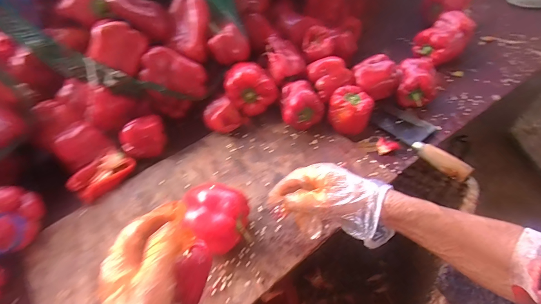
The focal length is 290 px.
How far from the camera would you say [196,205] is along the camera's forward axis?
0.410 meters

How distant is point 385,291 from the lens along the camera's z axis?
0.694m

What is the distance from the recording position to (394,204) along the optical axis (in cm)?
33.1

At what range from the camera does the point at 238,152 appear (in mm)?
546

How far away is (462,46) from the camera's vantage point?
0.676m

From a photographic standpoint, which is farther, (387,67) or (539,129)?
(539,129)

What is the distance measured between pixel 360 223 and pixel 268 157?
0.796ft

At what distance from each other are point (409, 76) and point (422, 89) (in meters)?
0.037

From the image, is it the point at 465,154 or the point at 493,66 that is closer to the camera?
the point at 493,66

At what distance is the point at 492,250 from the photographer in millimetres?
292

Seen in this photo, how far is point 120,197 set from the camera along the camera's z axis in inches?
19.61

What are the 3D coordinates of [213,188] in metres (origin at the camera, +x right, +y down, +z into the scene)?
(-0.080, 0.052, 0.418)

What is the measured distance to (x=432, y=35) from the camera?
2.131ft

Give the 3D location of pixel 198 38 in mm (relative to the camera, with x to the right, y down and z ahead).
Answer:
(-131, -207, 544)

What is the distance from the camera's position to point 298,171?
395 millimetres

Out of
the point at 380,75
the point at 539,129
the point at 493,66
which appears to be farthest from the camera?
the point at 539,129

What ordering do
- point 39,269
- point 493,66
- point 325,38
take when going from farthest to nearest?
1. point 493,66
2. point 325,38
3. point 39,269

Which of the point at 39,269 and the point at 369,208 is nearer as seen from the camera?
the point at 369,208

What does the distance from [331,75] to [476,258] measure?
381 mm

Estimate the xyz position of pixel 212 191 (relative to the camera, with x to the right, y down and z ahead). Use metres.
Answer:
(-0.081, 0.056, 0.414)

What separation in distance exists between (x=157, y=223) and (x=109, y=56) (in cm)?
35.9

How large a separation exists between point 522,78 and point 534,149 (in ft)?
1.497

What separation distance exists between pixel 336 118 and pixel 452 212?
0.270m
